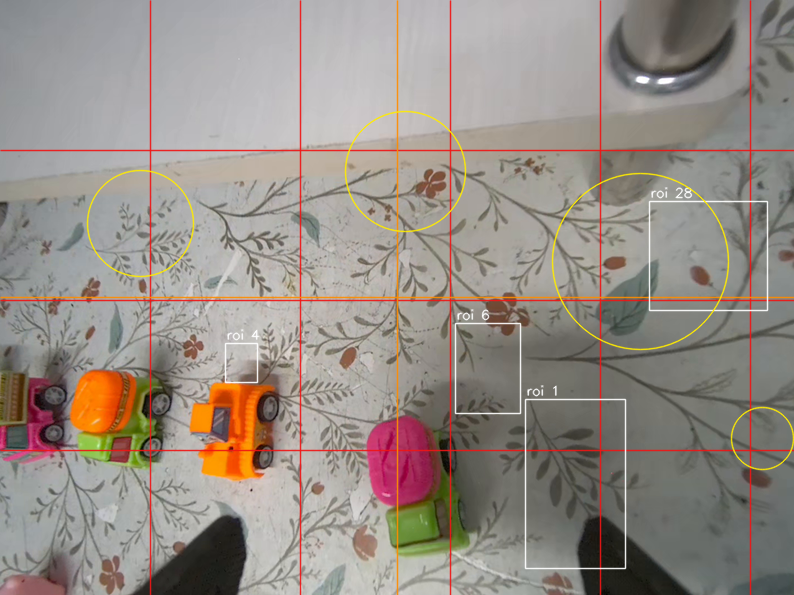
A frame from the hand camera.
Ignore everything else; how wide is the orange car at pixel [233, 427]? about 3.7 centimeters
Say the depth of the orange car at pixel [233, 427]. about 17.7 centimeters
